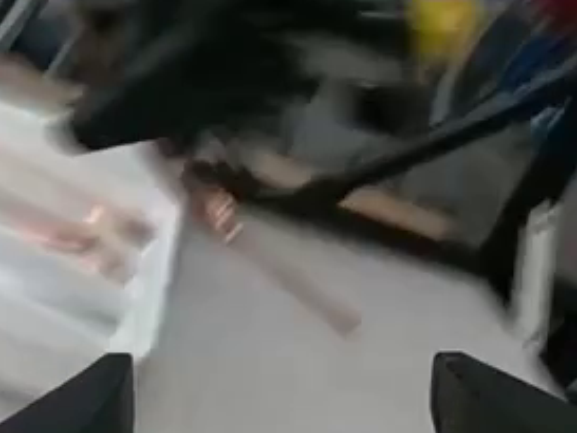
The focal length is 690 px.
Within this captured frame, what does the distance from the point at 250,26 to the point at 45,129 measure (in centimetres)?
35.7

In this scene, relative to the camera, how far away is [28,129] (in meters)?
0.553

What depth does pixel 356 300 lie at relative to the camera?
0.588 meters

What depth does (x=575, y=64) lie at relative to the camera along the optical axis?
0.653 m

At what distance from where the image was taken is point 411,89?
0.246 m

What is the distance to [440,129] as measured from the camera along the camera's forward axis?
68.2cm

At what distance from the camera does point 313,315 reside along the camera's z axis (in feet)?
1.761

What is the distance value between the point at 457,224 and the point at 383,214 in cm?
9.2

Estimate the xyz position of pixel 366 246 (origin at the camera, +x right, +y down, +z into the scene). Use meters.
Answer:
(0.079, 0.031, 0.713)

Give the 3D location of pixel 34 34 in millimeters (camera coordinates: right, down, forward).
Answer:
(-743, -530, 1986)

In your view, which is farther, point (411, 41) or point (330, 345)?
point (330, 345)

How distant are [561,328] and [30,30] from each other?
5.735ft

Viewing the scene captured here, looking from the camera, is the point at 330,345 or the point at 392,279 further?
the point at 392,279

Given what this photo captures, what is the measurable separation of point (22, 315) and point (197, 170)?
13.40 inches

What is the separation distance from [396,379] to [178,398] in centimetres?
18.0

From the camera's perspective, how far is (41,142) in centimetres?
55.5

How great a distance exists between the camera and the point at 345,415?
436mm

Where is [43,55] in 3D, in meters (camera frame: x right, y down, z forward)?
(-0.704, -0.459, 1.946)

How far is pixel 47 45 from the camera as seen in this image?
198.0 cm

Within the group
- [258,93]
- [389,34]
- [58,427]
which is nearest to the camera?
[58,427]

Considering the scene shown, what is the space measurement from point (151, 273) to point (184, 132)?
7.10 inches

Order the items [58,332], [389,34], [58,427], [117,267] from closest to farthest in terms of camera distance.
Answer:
[58,427]
[389,34]
[58,332]
[117,267]

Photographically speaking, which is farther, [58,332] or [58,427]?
[58,332]
